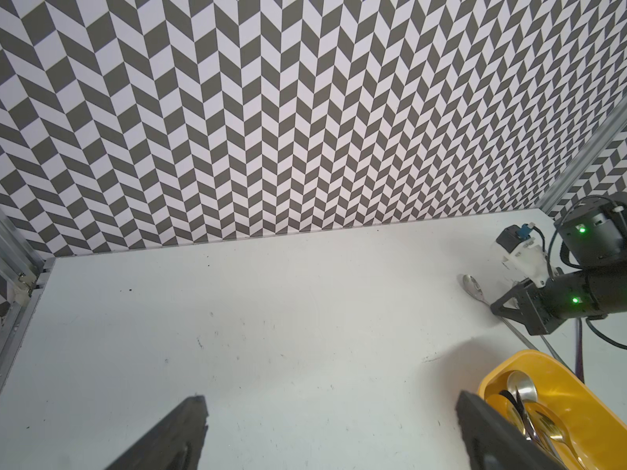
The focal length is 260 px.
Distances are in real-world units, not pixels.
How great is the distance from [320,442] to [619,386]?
48.8cm

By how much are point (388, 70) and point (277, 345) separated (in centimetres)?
40.9

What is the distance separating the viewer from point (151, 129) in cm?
35.3

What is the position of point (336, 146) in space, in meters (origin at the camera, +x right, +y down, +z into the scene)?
(0.041, -0.139, 0.453)

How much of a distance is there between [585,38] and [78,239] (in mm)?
906

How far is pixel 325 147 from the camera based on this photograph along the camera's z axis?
1.465ft

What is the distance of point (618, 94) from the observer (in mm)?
588

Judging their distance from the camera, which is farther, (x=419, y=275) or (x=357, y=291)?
(x=419, y=275)

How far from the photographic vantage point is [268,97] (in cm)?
37.1

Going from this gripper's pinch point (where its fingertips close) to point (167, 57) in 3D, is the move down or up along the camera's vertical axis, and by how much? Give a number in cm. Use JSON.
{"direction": "up", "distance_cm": 24.7}

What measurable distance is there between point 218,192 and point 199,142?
0.08 metres

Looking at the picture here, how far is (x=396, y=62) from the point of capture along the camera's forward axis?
0.40 metres

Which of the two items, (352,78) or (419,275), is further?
(419,275)

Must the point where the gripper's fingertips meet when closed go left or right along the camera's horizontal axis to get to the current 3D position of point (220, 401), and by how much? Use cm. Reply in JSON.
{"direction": "left", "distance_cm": 11.1}

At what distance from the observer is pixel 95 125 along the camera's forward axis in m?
0.33

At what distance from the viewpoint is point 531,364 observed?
0.35m

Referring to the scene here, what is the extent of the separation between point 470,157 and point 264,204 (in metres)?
0.44

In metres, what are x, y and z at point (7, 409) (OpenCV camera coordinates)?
(-0.330, 0.175, 0.273)

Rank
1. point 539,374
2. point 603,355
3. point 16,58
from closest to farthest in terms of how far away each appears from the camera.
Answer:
point 16,58
point 539,374
point 603,355

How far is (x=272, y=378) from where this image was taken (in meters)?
0.33

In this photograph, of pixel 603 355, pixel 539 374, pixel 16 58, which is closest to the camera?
pixel 16 58

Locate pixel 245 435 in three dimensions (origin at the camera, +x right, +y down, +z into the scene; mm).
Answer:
(-76, 212, 286)

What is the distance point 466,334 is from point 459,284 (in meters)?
0.11

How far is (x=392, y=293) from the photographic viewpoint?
464mm

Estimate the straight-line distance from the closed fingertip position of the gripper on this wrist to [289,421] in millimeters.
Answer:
260

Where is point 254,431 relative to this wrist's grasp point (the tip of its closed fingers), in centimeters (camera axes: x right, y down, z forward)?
(-6.7, 15.5, 19.7)

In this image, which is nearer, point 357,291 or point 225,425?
point 225,425
